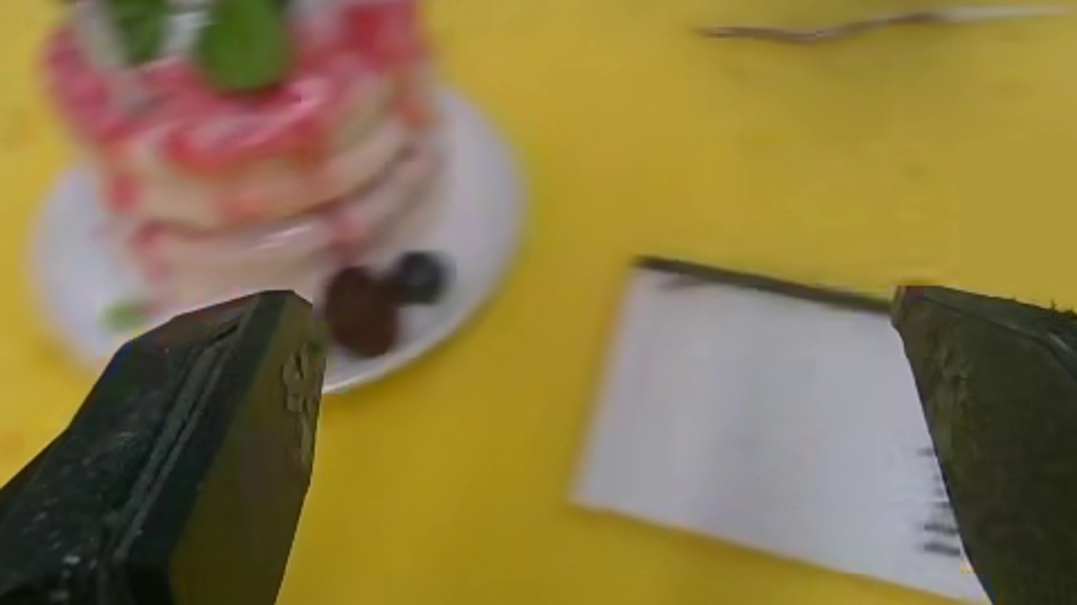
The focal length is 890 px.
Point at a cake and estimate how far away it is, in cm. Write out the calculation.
Location: (241, 59)
Endpoints: (52, 100), (424, 37)
Apparent size = √((424 - 52)² + (100 - 37)²) = 377 px
Real size ≈ 7.7 cm
Depth = focal length × real size / apparent size = 890 × 7.7 / 377 = 18.2 cm
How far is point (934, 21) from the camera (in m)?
0.301
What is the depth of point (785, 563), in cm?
17.5
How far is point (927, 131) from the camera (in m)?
0.264
